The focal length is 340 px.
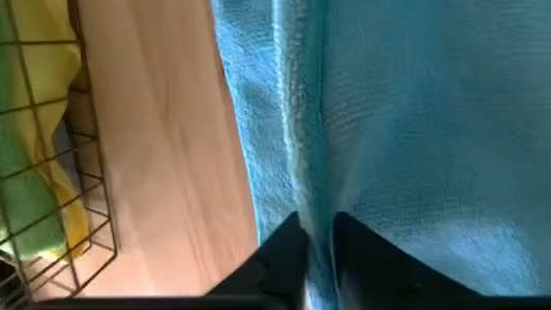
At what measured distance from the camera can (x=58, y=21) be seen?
0.182 meters

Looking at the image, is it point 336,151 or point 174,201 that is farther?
point 174,201

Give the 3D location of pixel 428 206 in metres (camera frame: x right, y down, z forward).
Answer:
(0.055, 0.018, 0.117)

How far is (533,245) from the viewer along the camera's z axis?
0.112 meters

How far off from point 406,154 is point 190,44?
0.109 m

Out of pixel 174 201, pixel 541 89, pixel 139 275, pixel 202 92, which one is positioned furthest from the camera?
pixel 139 275

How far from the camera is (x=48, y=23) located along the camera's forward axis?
0.587 ft

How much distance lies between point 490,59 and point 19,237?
225 mm

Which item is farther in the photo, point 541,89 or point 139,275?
point 139,275

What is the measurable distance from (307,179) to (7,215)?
0.511 feet

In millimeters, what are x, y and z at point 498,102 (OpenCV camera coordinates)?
(73, -17, 107)

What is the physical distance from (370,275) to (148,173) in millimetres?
163

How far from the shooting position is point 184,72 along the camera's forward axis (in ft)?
0.550

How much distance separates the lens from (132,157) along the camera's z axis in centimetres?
20.3

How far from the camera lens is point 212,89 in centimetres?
16.3

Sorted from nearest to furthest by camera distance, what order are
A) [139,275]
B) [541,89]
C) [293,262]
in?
[293,262] < [541,89] < [139,275]

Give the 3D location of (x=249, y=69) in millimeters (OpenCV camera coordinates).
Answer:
(-10, -34, 137)

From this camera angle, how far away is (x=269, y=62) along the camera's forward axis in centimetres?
13.3

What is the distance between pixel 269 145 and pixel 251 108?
17mm

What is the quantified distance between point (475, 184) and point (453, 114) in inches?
1.00

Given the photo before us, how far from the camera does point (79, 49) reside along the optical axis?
0.626ft

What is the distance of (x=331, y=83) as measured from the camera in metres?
0.116
